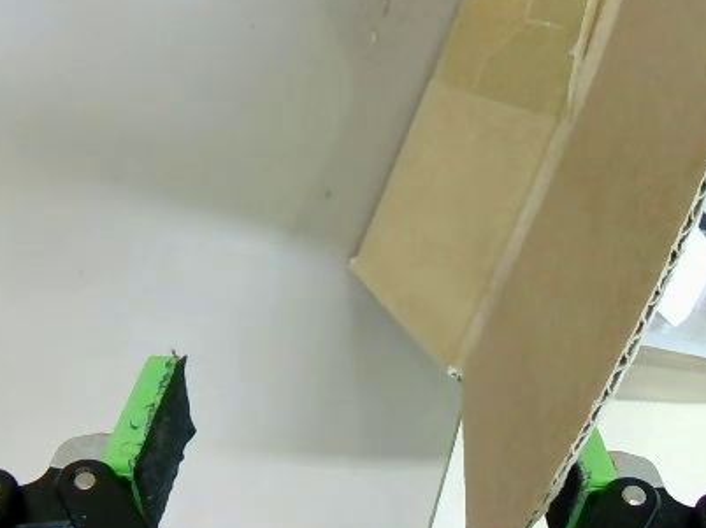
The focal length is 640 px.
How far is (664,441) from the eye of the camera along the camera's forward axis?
30.5 cm

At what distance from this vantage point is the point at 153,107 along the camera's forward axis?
0.809 ft

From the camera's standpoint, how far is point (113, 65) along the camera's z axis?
0.765 feet

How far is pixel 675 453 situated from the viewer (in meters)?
0.315

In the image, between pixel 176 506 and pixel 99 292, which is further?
pixel 176 506

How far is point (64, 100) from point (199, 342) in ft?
0.429

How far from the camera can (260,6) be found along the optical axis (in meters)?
0.246

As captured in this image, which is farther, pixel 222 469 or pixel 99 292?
pixel 222 469

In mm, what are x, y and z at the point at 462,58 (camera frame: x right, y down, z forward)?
(46, -84, 252)

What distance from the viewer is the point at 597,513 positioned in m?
0.095

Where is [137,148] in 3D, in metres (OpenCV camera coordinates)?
(-0.089, -0.047, 0.251)

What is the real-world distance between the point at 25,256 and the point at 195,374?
4.02 inches

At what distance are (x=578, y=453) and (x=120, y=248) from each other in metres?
0.214

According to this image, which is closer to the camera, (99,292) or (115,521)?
(115,521)

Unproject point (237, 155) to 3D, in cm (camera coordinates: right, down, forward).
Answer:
(-5.0, -4.7, 26.9)

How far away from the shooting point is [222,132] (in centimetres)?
26.2

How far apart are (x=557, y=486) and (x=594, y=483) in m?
0.013

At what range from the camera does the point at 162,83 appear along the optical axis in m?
0.244

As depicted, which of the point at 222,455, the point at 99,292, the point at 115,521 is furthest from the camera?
the point at 222,455

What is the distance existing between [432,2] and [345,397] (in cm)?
21.1

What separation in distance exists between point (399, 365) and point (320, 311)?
0.211 feet

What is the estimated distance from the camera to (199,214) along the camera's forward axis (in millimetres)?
274

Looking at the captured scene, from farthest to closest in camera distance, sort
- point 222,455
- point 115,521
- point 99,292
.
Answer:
1. point 222,455
2. point 99,292
3. point 115,521
